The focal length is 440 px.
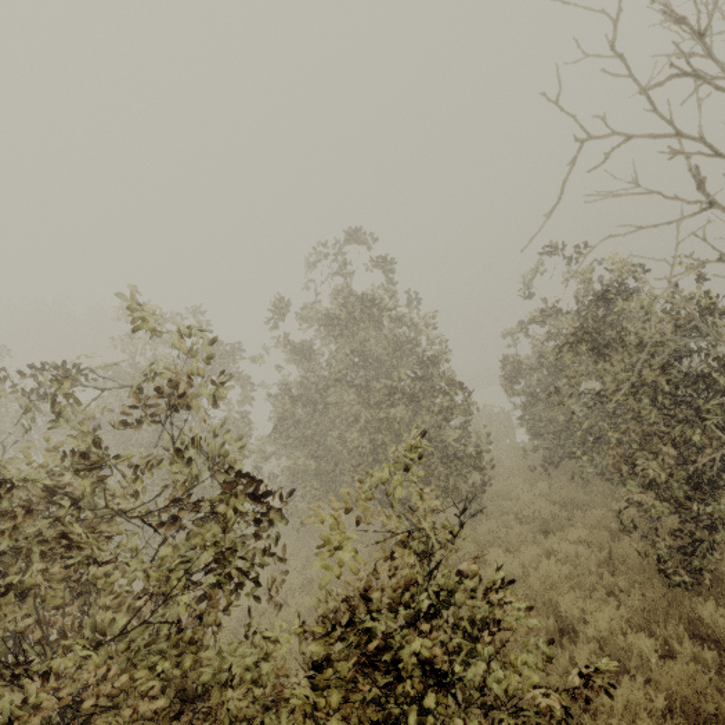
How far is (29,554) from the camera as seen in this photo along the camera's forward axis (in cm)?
278

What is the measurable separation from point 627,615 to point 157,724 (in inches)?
223

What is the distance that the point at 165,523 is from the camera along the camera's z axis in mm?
2790

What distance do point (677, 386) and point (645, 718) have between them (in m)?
3.63

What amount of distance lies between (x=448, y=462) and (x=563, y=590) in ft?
9.71

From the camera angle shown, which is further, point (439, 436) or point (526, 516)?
point (526, 516)

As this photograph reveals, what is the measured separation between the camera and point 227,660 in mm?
2482

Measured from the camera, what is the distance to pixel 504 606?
2.41 meters

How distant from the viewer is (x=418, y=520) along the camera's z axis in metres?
2.41

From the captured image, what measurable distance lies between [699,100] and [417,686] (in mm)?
4302

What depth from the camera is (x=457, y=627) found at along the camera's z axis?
7.18 feet

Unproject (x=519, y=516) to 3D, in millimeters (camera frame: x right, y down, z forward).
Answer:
(3524, 3430, 9751)

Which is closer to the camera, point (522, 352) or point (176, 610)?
point (176, 610)

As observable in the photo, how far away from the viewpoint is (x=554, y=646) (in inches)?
222

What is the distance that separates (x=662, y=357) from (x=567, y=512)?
4.83m

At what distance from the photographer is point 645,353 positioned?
529 centimetres

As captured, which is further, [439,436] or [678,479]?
[439,436]

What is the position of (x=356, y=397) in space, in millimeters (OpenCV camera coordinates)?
(-99, 763, 9650)

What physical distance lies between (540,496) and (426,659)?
9.50 metres

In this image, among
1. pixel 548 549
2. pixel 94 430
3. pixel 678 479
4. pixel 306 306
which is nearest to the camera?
pixel 94 430

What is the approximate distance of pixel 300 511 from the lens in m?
11.1

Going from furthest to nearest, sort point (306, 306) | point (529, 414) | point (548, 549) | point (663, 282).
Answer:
point (663, 282), point (529, 414), point (306, 306), point (548, 549)
